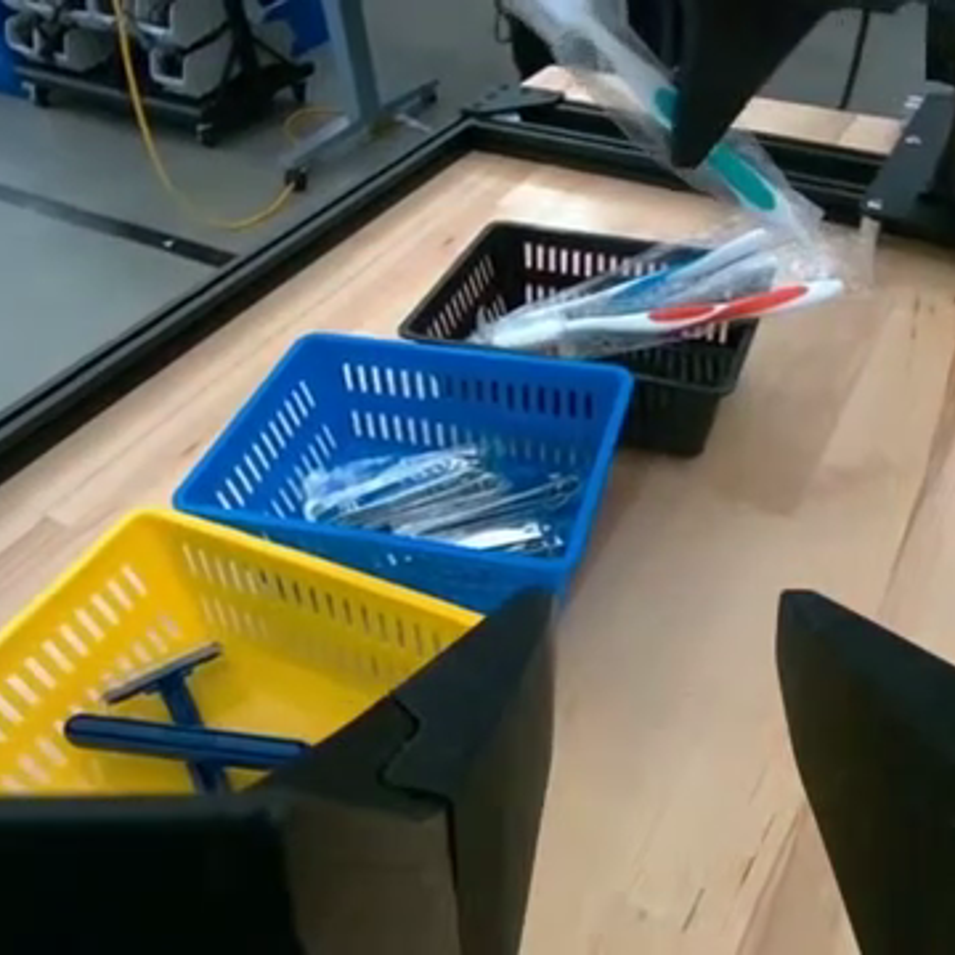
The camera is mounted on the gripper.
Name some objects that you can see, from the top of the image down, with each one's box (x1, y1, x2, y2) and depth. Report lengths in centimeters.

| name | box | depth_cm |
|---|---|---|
| black plastic basket | [401, 223, 756, 456] | 36.7 |
| blue plastic basket | [175, 334, 634, 613] | 39.6 |
| clear plastic packet | [300, 446, 581, 554] | 37.0 |

